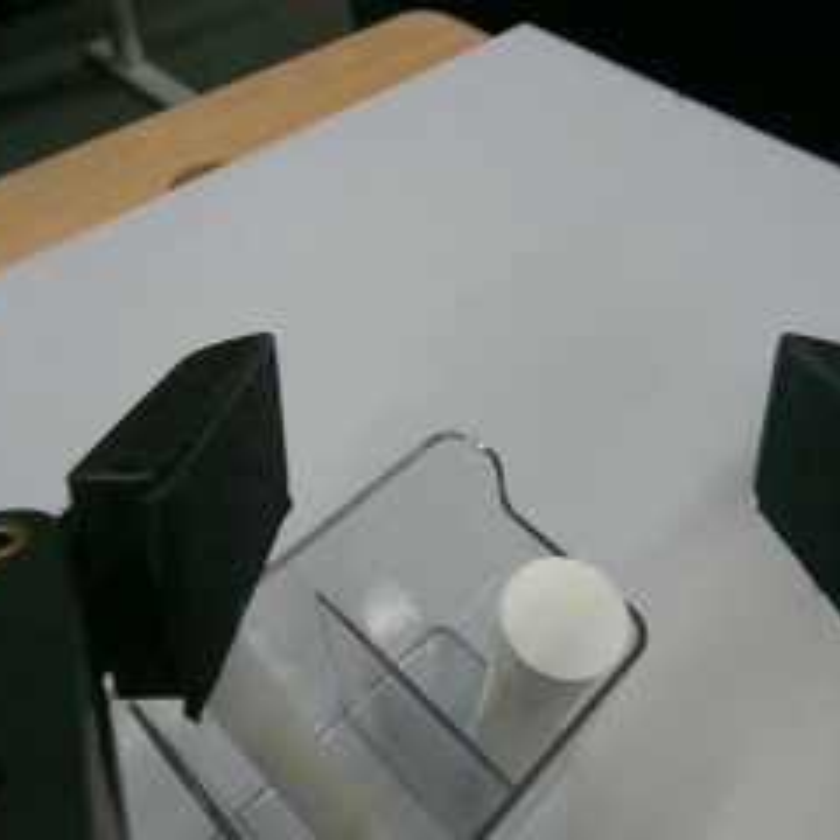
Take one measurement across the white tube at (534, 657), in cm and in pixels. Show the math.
Actual size ≈ 2.2 cm
Opposite edges: (499, 628), (582, 697)
Size in the image = √((582 - 499)² + (697 - 628)²) = 108 px
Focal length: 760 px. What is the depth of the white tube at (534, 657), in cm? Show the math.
Depth = focal length · actual size / size in the image = 760 · 2.2 / 108 = 15.5 cm
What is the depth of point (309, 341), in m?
0.324
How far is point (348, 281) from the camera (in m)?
0.349
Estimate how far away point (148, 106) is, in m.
1.629
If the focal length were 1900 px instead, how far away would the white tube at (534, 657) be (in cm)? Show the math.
Depth = focal length · actual size / size in the image = 1900 · 2.2 / 108 = 38.7 cm
